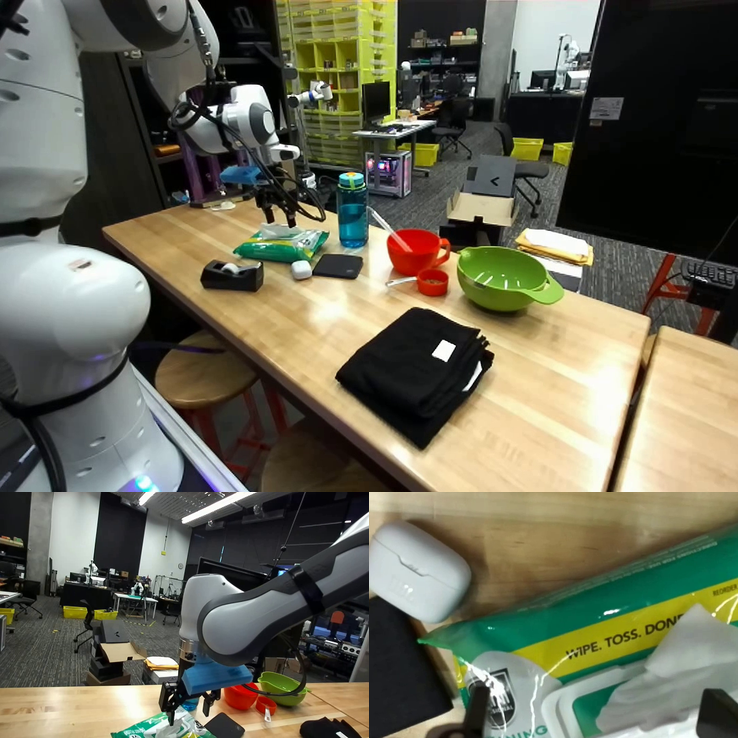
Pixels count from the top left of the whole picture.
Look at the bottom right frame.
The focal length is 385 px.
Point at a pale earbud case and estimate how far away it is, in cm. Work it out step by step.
Pixel: (416, 570)
Opposite edges: (369, 543), (460, 600)
Span in the image = sqrt((460 - 369)^2 + (600 - 543)^2) = 107 px
True span: about 6.1 cm
Distance from the camera = focal length * true span / span in the image = 385 * 6.1 / 107 = 21.9 cm
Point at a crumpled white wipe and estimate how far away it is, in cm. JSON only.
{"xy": [678, 683], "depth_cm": 18.3}
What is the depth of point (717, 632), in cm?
18.6
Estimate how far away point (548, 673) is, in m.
0.207
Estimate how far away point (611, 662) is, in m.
0.203
